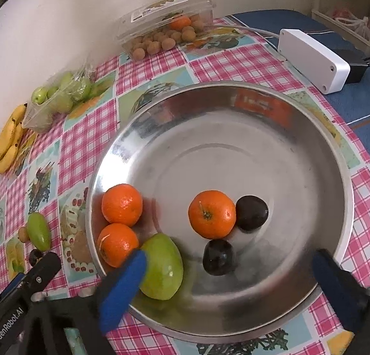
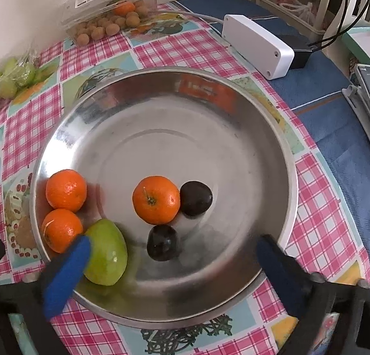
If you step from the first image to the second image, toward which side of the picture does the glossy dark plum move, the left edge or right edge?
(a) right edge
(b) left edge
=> b
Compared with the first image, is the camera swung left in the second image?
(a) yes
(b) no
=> b
